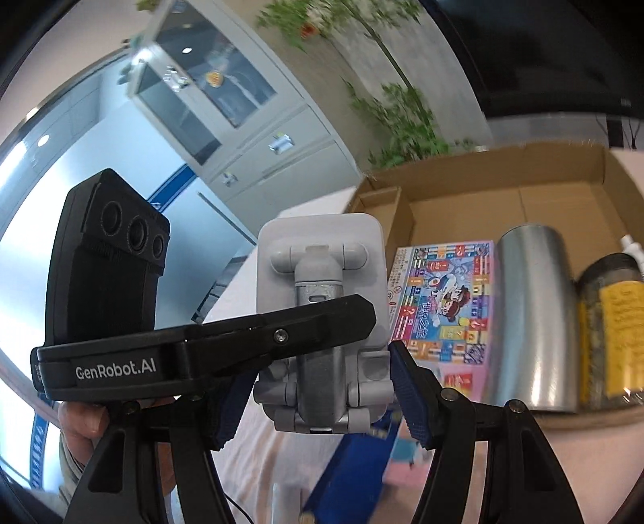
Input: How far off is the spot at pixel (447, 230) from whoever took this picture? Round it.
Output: 37 cm.
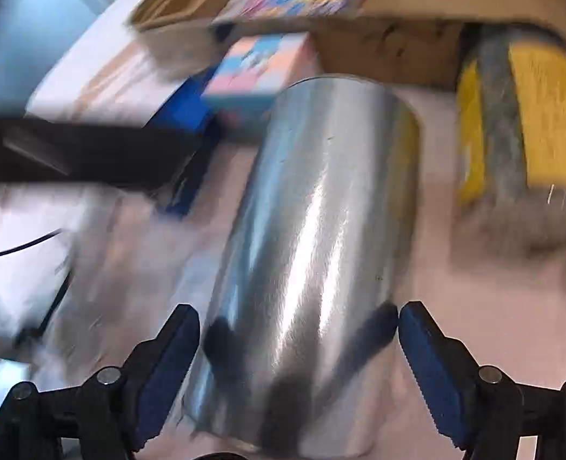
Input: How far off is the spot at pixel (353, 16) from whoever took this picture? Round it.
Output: 15 cm.
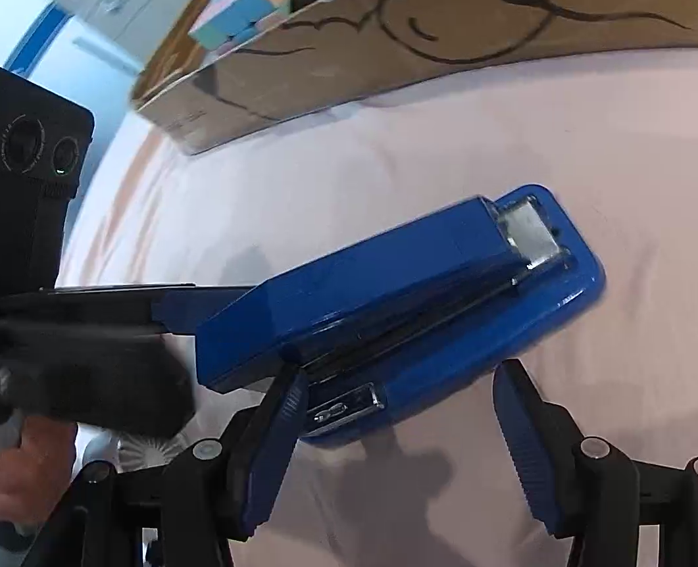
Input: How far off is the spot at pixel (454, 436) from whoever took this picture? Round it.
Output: 13 cm.
